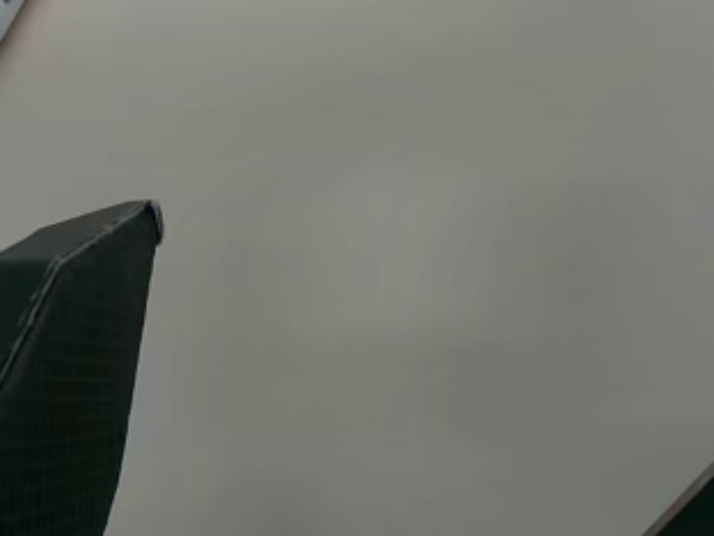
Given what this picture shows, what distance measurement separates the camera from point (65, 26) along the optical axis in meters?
0.198

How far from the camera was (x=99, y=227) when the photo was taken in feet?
0.284

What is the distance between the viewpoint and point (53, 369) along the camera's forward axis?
71mm

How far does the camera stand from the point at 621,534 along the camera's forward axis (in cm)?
13.6
